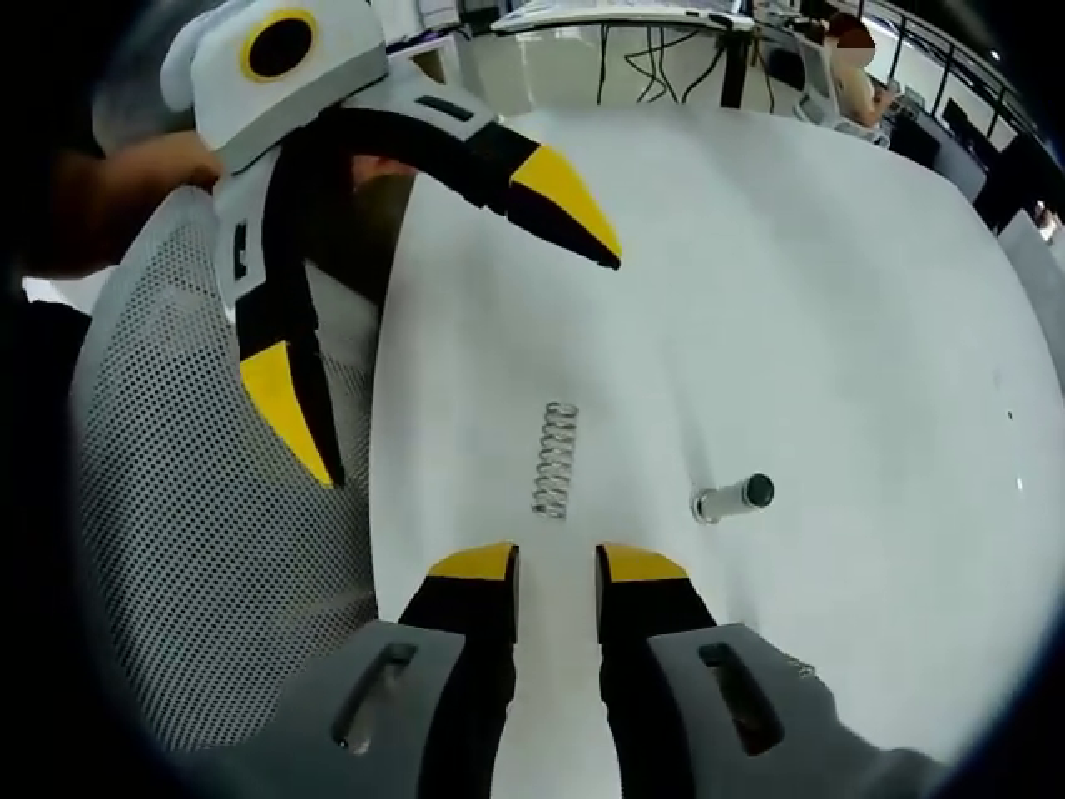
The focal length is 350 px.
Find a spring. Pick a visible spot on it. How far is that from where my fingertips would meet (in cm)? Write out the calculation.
Where the fingertips would meet: at (556, 551), depth ~ 12.5 cm
Spring: at (554, 458), depth ~ 16.5 cm
Ahead = object depth - fingertip depth = 16.5 - 12.5 = 4.0 cm
Right of the fingertips ~ 0.0 cm
Down from the fingertips ~ -3.0 cm
Distance = sqrt(ahead**2 + right**2 + down**2) = sqrt(4.0**2 + 0.0**2 + (-3.0)**2) = 5.0 cm
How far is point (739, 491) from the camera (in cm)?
9.9
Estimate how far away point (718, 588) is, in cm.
12.9
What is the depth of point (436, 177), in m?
0.115
